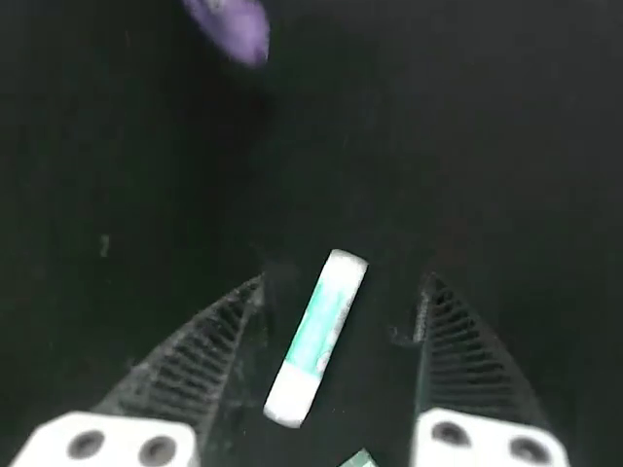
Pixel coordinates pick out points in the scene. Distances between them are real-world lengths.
[INFO] measured distance pixel (260, 142) to pixel (573, 221): 177 millimeters.
[INFO] the green-and-white stick near (315, 335) distance from viewpoint: 224 millimeters.
[INFO] pixel (573, 221) distance to camera: 243 millimeters.
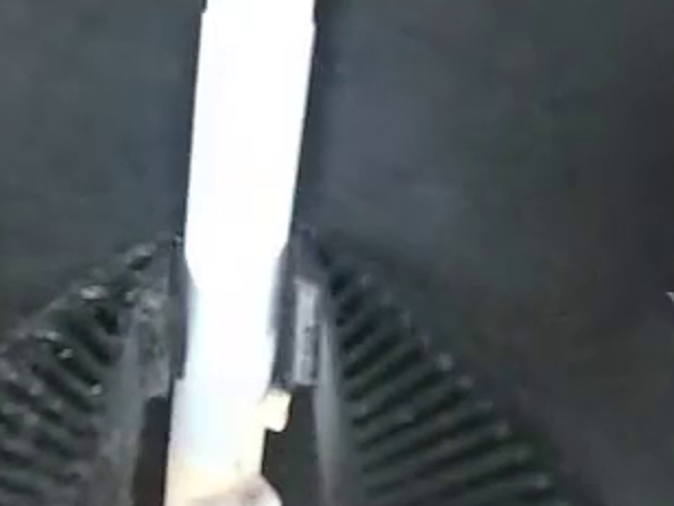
[INFO] measured distance pixel (548, 116) to the slim white pen near (249, 112): 37 millimeters.
[INFO] the slim white pen near (249, 112) distance from viewpoint: 123 millimeters.
[INFO] pixel (548, 116) distance to camera: 124 millimeters.
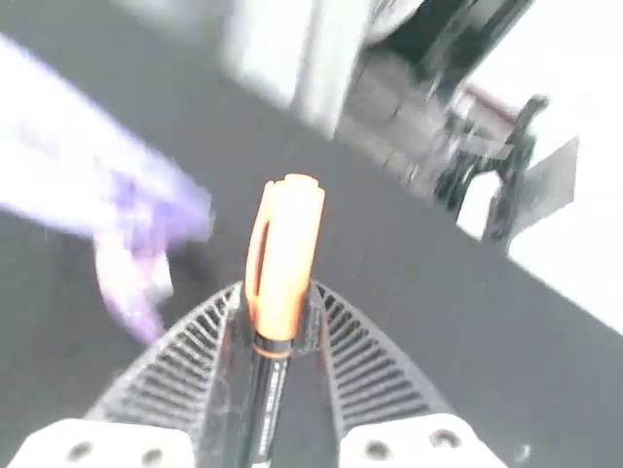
[INFO] measured distance pixel (19, 42) to the orange-capped marker near (283, 253): 363 millimeters.
[INFO] the orange-capped marker near (283, 253) distance from viewpoint: 126 millimeters.
[INFO] pixel (373, 225) distance to camera: 381 millimeters.
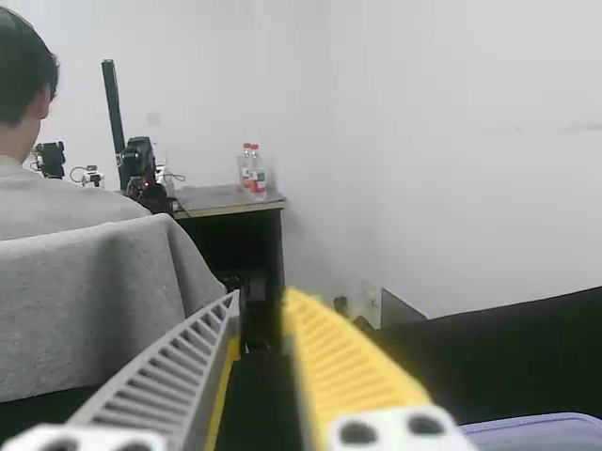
[INFO] measured distance the white wall near (451, 141) to pixel (57, 379): 900 millimeters.
[INFO] the white wall near (451, 141) distance from viewpoint: 1004 millimeters.
[INFO] pixel (158, 235) distance to camera: 573 millimeters.
